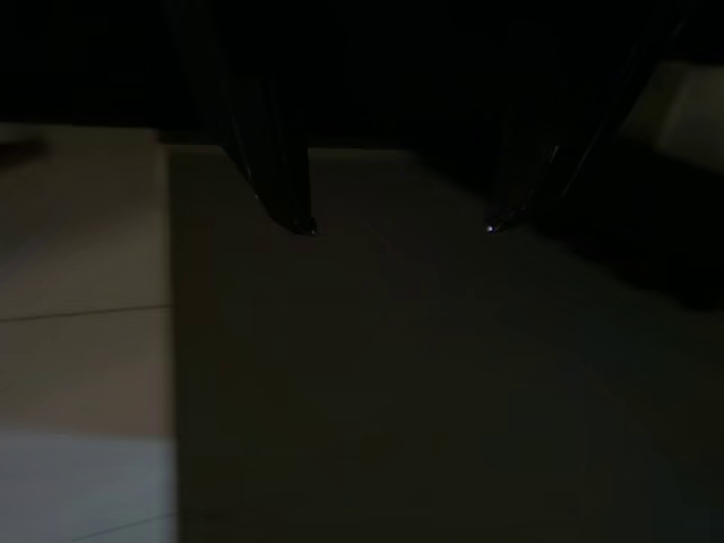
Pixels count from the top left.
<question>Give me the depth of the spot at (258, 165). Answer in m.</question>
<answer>It's about 0.081 metres away.</answer>
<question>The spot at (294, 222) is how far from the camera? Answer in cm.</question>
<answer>Estimated at 9.8 centimetres.</answer>
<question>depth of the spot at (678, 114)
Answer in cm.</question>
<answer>It's roughly 85.4 centimetres from the lens.</answer>
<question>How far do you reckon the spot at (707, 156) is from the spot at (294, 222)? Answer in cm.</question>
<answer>I'd say 106.0 centimetres.</answer>
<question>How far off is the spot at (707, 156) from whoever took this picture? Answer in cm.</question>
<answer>Somewhere near 86.7 centimetres.</answer>
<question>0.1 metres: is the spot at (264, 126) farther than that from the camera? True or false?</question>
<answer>False.</answer>
